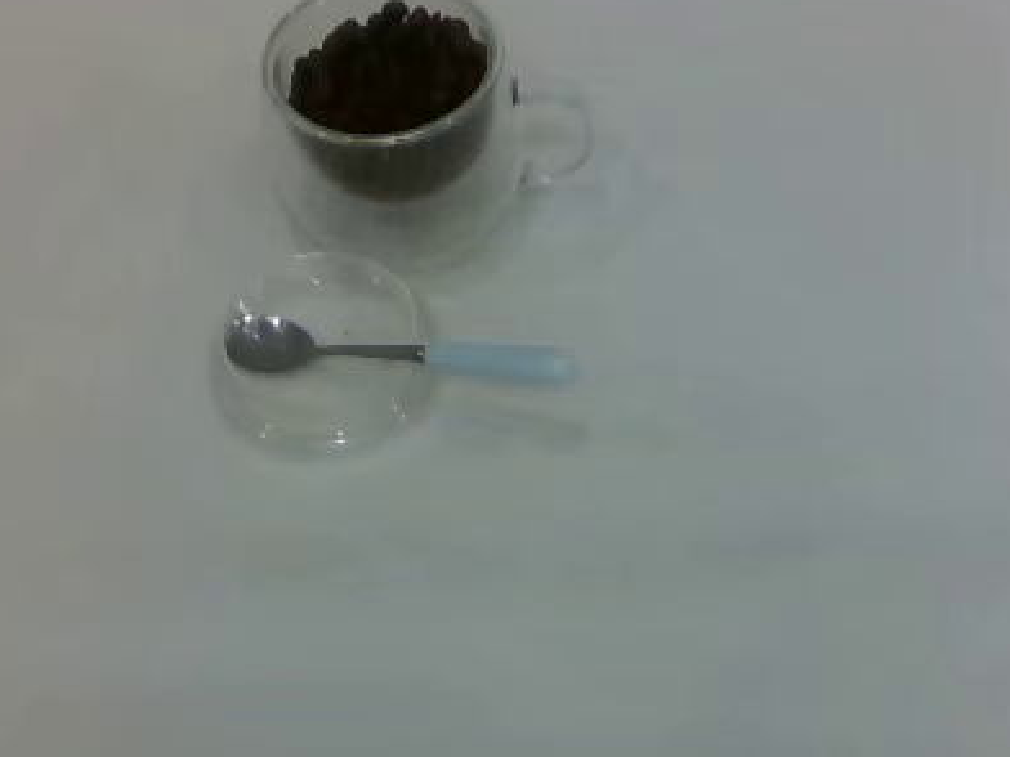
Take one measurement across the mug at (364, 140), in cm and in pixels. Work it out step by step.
True size ≈ 11.0 cm
Edge pixels: (282, 202), (501, 39)
Size in the image = √((501 - 282)² + (202 - 39)²) = 273 px
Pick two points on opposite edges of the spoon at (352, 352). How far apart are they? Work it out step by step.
True size ≈ 12.7 cm
Edge pixels: (224, 335), (561, 381)
Size in the image = √((561 - 224)² + (381 - 335)²) = 340 px
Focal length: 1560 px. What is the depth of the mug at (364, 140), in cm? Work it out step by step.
Depth = focal length × true size / size in the image = 1560 × 11.0 / 273 = 62.9 cm
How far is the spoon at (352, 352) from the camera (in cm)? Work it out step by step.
Depth = focal length × true size / size in the image = 1560 × 12.7 / 340 = 58.3 cm
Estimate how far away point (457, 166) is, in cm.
57.8
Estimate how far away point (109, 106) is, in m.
0.65
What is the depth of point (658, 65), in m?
0.65
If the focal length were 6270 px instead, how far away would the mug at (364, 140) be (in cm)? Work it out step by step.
Depth = focal length × true size / size in the image = 6270 × 11.0 / 273 = 252.6 cm
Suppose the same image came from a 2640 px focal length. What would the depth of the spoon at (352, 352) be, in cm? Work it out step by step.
Depth = focal length × true size / size in the image = 2640 × 12.7 / 340 = 98.6 cm
